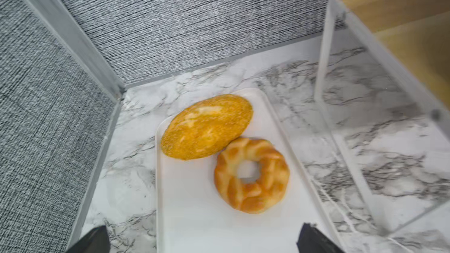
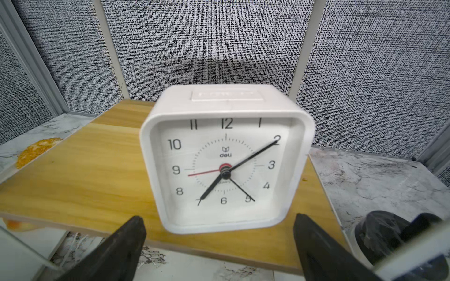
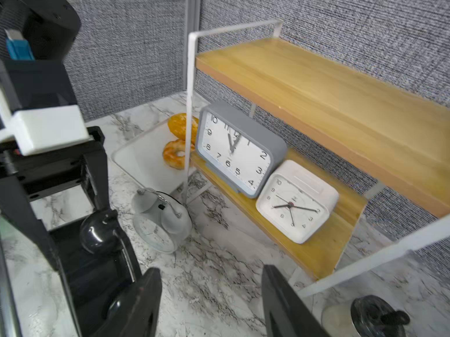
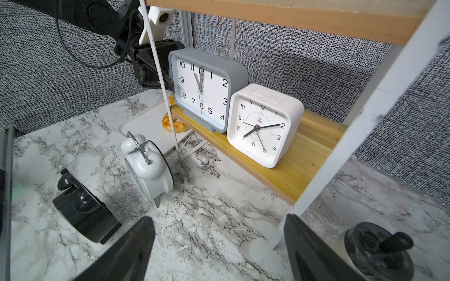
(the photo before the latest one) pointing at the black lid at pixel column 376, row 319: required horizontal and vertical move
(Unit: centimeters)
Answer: right: 24.4, down: 22.8
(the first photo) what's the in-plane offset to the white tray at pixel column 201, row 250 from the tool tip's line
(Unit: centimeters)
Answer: right: 0.2, down: 16.3
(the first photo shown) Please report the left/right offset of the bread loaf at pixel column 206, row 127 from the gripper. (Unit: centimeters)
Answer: right: 1.0
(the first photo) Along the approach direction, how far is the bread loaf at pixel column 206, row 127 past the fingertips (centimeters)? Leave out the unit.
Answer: 20.6
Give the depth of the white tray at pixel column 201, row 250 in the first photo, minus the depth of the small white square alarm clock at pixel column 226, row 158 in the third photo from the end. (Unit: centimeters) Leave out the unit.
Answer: 15.7
